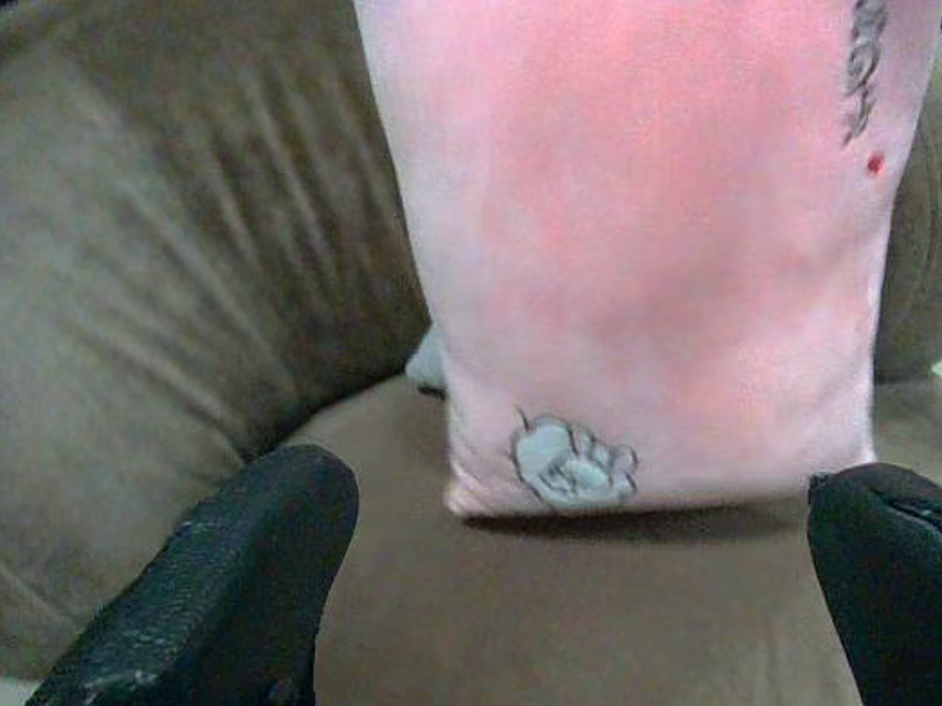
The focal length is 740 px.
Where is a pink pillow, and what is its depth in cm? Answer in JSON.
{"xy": [649, 184], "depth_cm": 32.9}
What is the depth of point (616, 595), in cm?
49.6
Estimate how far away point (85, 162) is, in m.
0.512
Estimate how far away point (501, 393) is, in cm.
42.0
